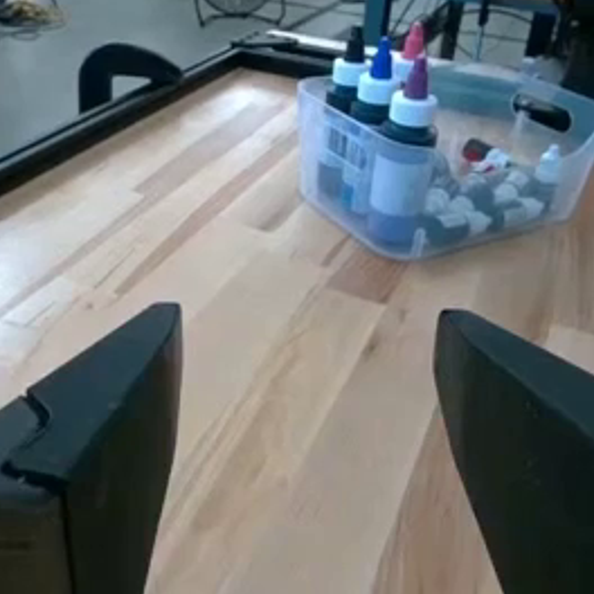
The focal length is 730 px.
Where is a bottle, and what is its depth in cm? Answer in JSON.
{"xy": [403, 163], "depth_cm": 44.4}
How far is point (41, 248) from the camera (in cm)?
45.7
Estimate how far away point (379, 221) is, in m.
0.47
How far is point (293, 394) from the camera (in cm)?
35.2
